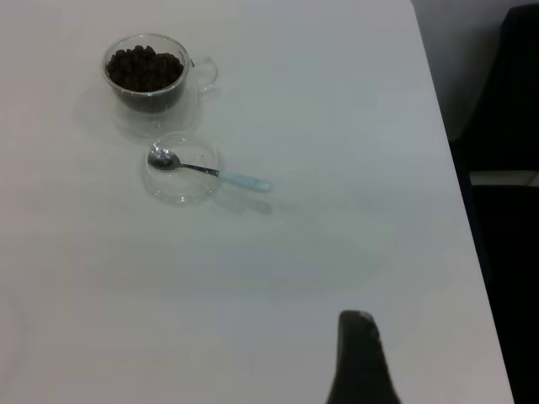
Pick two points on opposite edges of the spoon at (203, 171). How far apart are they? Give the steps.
Actual size ~ 13.3 cm
Endpoints: (148, 154), (265, 191)
Apparent size = sqrt((265 - 148)**2 + (191 - 154)**2) = 123 px
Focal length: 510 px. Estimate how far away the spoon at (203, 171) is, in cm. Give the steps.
Distance = focal length * actual size / apparent size = 510 * 13.3 / 123 = 55.1 cm
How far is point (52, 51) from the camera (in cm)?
62.4
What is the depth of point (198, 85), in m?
0.611
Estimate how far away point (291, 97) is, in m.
0.611
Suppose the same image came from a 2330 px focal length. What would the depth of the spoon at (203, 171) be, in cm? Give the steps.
Distance = focal length * actual size / apparent size = 2330 * 13.3 / 123 = 251.9 cm
